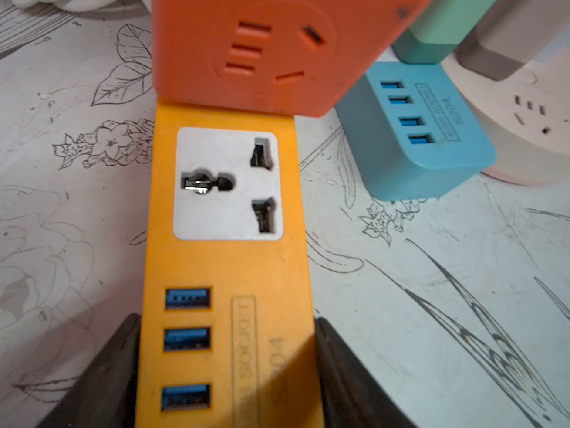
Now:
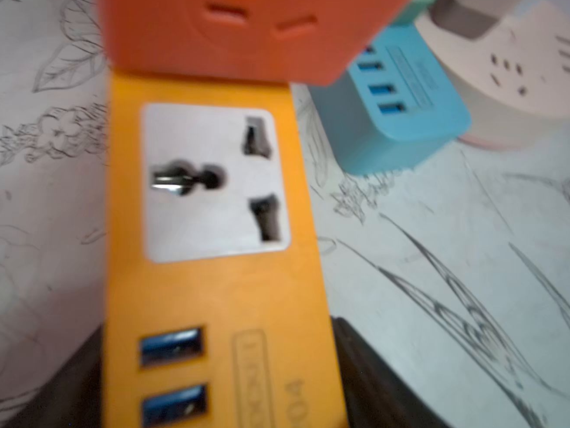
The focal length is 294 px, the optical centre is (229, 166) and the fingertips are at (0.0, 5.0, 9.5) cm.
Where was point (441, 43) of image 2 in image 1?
[467, 83]
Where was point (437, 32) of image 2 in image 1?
[463, 72]
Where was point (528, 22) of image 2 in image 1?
[551, 67]
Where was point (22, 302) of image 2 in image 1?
[77, 293]
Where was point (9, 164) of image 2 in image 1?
[69, 167]
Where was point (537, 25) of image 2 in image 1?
[559, 70]
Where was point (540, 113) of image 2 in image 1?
[564, 152]
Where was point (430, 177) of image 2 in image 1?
[455, 207]
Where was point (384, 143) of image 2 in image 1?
[413, 171]
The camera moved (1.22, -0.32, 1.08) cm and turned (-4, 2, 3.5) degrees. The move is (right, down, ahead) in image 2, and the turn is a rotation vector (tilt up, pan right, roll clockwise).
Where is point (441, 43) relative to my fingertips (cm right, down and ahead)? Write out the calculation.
Match in image 1: (467, 83)
Lens distortion: small
Corrected for the turn = (467, 83) rotated by (4, -2, -3.5) degrees = (450, 49)
Shift in x = 450 − 441 = 9 px, too small to triangulate
Depth ≈ 14.4 cm
Right of the camera ≈ 10.5 cm
Down from the camera ≈ -5.6 cm
Offset = (right, down, depth) − fingertips = (10.5, -5.6, 14.4) − (0.0, 5.0, 9.5) = (10.5, -10.6, 4.9) cm
If I closed now, would that point be between the fingertips? no
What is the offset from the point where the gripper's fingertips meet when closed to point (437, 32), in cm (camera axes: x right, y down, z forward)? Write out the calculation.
Match in image 1: (463, 72)
Lens distortion: small
Corrected for the turn = (463, 72) rotated by (4, -2, -3.5) degrees = (446, 38)
Shift in x = 446 − 437 = 9 px, too small to triangulate
Depth ≈ 14.7 cm
Right of the camera ≈ 10.5 cm
Down from the camera ≈ -6.3 cm
Offset = (right, down, depth) − fingertips = (10.5, -6.3, 14.7) − (0.0, 5.0, 9.5) = (10.5, -11.3, 5.2) cm
If I closed now, would that point be between the fingertips? no
